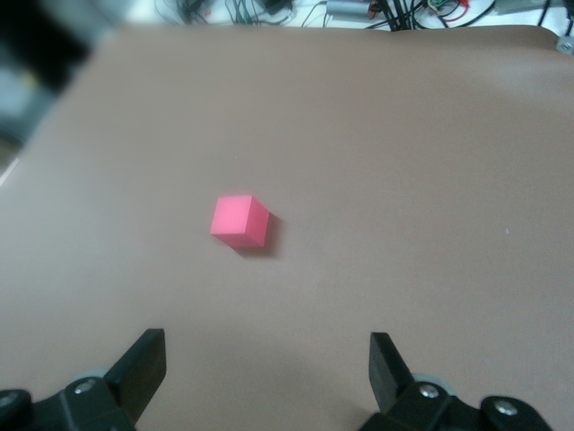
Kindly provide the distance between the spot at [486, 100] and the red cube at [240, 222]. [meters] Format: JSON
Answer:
{"answer_m": 0.381}
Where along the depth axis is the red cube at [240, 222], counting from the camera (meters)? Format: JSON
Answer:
{"answer_m": 0.485}
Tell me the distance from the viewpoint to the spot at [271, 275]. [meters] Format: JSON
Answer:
{"answer_m": 0.501}
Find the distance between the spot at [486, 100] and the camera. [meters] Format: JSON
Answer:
{"answer_m": 0.479}
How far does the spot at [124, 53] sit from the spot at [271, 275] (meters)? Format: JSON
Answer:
{"answer_m": 0.818}
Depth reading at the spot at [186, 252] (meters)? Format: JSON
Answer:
{"answer_m": 0.580}
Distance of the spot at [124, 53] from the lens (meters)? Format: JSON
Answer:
{"answer_m": 0.946}
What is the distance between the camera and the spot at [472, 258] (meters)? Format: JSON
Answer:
{"answer_m": 0.408}
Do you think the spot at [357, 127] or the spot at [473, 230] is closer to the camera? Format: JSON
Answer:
{"answer": "spot at [473, 230]"}
